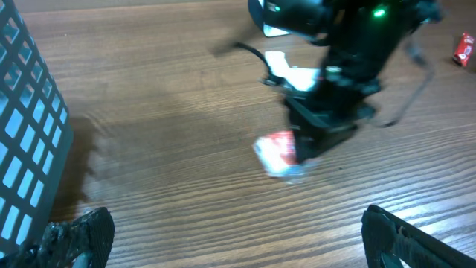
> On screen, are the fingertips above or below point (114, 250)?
The fingertips appear above point (114, 250) in the image.
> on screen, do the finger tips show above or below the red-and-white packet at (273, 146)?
The finger tips appear below the red-and-white packet at (273, 146) in the frame.
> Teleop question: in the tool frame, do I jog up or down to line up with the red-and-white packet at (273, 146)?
Move the gripper down.
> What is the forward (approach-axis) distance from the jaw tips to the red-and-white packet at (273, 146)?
24.3 centimeters more.
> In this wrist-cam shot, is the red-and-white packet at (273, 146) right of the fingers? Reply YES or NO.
YES
